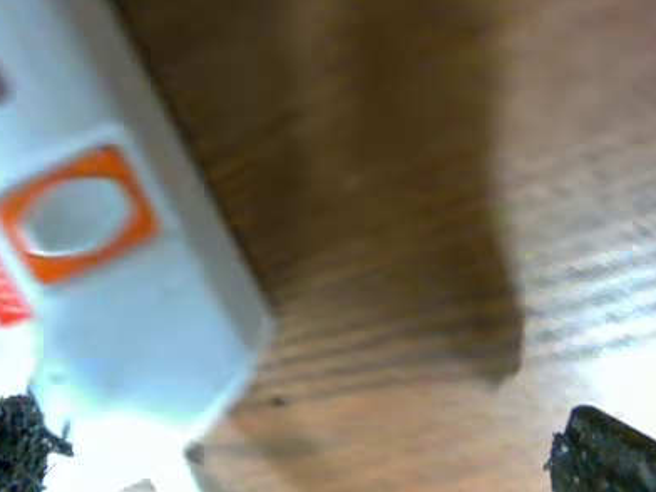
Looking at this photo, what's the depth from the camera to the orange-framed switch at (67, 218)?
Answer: 8.1 cm
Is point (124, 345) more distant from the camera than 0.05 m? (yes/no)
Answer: Yes
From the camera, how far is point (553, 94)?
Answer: 9.0 cm
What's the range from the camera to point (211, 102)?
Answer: 9.6 cm
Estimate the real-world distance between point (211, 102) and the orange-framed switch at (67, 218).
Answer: 3.2 cm
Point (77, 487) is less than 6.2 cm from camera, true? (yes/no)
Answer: No
